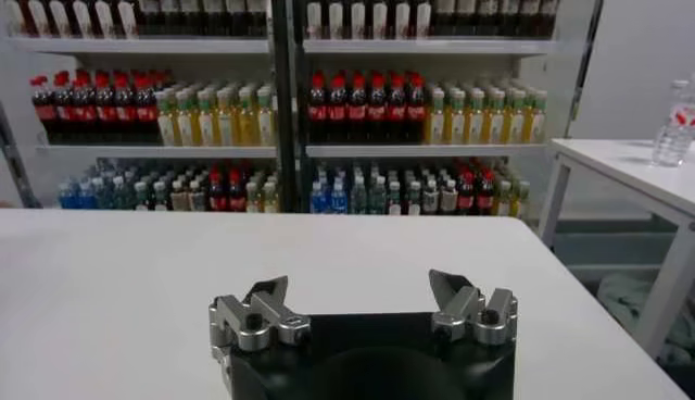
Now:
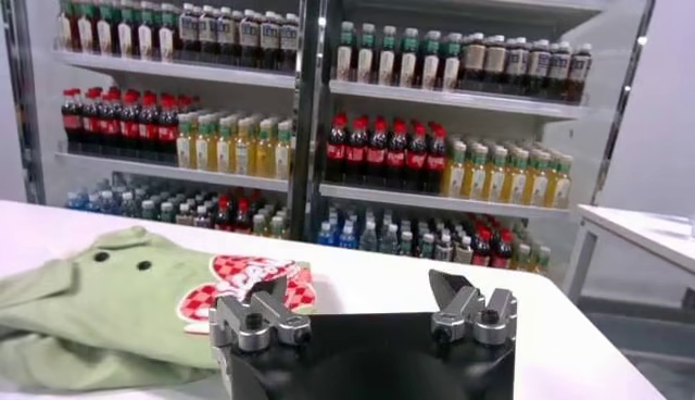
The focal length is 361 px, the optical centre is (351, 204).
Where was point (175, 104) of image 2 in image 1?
[148, 82]
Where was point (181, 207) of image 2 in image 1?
[174, 184]
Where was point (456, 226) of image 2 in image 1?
[441, 170]
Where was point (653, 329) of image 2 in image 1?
[626, 242]
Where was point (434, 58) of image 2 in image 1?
[406, 5]
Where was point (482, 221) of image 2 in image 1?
[465, 162]
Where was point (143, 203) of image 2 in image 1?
[136, 185]
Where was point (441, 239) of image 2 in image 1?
[427, 185]
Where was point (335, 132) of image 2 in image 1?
[314, 92]
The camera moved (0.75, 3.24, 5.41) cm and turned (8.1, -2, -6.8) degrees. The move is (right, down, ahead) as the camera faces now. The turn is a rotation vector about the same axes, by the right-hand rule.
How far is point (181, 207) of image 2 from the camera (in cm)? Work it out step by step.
Same point in image 1: (174, 184)
Lens distortion: small
Without the rotation = (174, 184) rotated by (-8.1, 2, 6.8) degrees = (190, 215)
Shift in x = 190 − 181 = 9 px, too small to triangulate
Depth by eye ≈ 133.6 cm
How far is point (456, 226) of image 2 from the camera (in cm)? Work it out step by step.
Same point in image 1: (441, 170)
Lens distortion: small
Without the rotation = (441, 170) rotated by (-8.1, 2, 6.8) degrees = (455, 233)
Shift in y = 233 − 226 = 7 px, too small to triangulate
Depth by eye ≈ 142.0 cm
